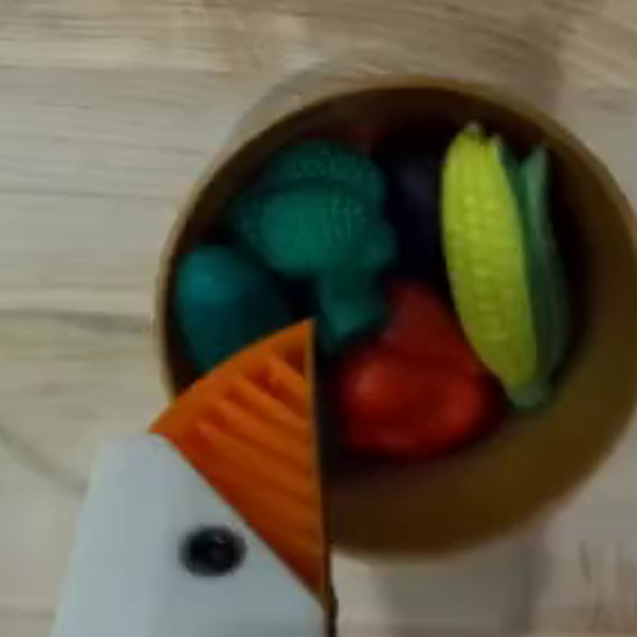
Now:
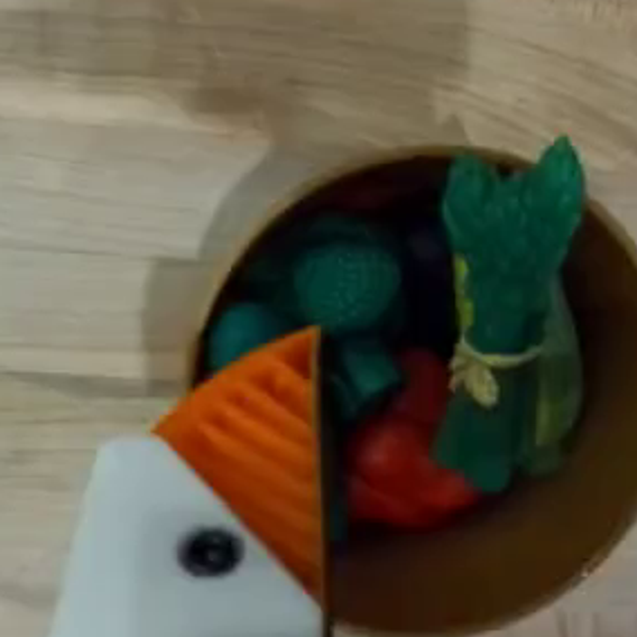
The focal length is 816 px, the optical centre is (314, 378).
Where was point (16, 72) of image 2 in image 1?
[27, 22]
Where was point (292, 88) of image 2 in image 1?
[294, 20]
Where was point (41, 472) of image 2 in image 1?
[71, 402]
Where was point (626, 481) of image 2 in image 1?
[602, 417]
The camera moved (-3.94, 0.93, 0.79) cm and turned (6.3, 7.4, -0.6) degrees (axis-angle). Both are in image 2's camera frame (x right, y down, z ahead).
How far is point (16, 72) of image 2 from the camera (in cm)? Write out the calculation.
Same point in image 1: (27, 22)
Lens distortion: small
Without the rotation = (27, 22) rotated by (-6.3, -7.4, 0.6) degrees = (-79, 105)
Parallax in x = -79 - 16 = -95 px
Pixels from centre = -79 - 314 = -393 px
Depth = (focal length · move right - pixels from centre · move ahead) / parallax = (816 · (-3.94) - (-393) · 0.79) / (-95) = (-3215.04 - (-310.47)) / (-95) = -2904.57 / (-95) = 30.6 cm
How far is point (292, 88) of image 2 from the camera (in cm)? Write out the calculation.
Same point in image 1: (294, 20)
Lens distortion: small
Without the rotation = (294, 20) rotated by (-6.3, -7.4, 0.6) degrees = (194, 119)
Parallax in x = 194 - 292 = -98 px
Pixels from centre = 194 - 314 = -120 px
Depth = (focal length · move right - pixels from centre · move ahead) / parallax = (816 · (-3.94) - (-120) · 0.79) / (-98) = (-3215.04 - (-94.8)) / (-98) = -3120.24 / (-98) = 31.8 cm
